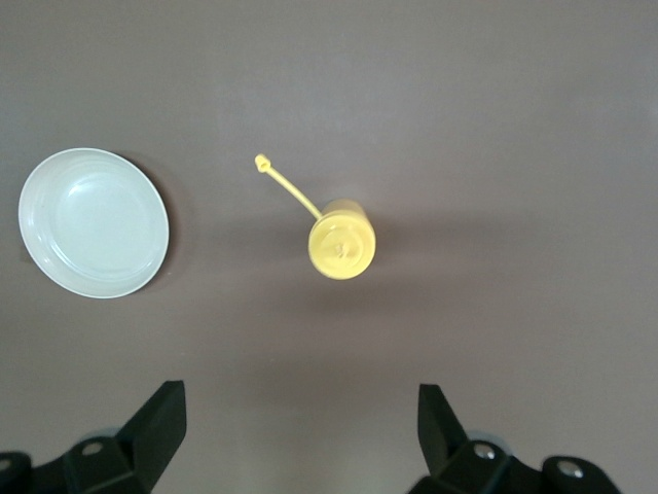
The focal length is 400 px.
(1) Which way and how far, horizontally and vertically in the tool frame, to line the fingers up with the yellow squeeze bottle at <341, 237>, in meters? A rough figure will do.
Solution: right: 0.02 meters, up: 0.05 meters
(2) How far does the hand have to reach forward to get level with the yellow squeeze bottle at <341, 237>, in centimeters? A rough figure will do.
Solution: 21 centimeters
